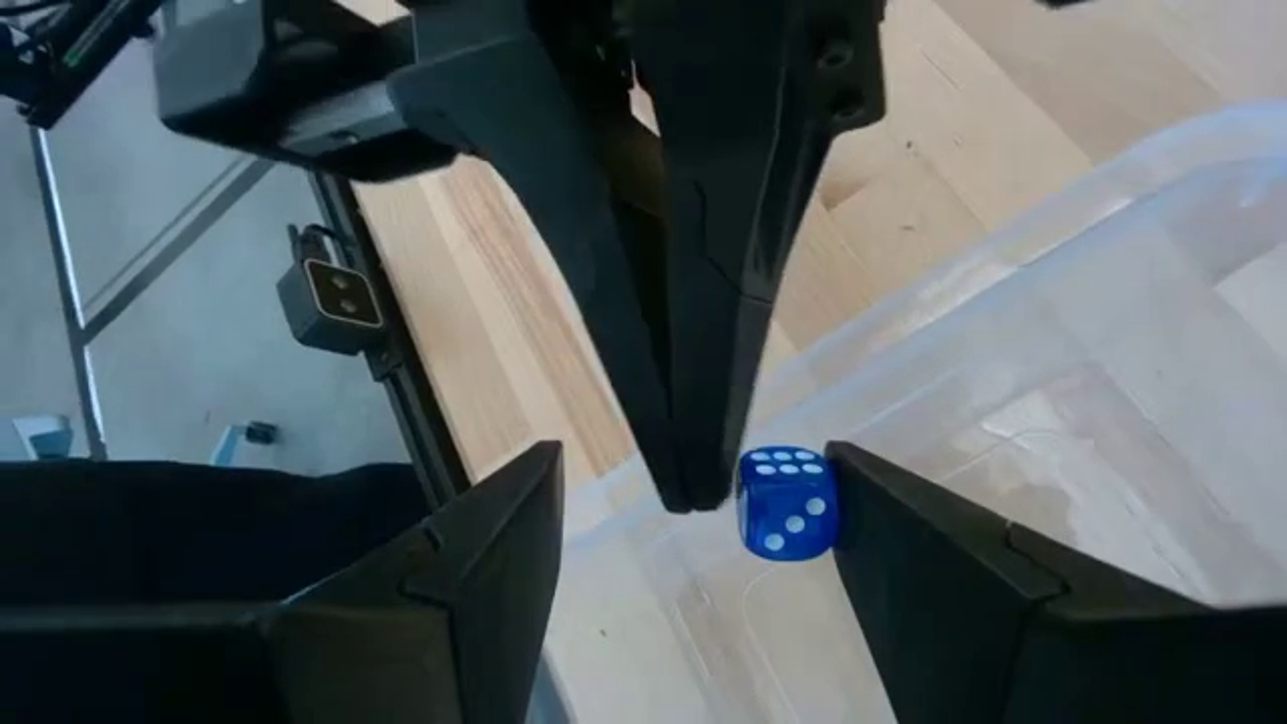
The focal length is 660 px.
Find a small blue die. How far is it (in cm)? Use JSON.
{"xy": [789, 511], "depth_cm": 10.2}
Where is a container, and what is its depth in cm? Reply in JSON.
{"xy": [1060, 379], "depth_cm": 25.7}
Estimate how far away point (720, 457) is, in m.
0.107
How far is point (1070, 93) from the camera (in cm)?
27.3
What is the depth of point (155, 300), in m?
1.869
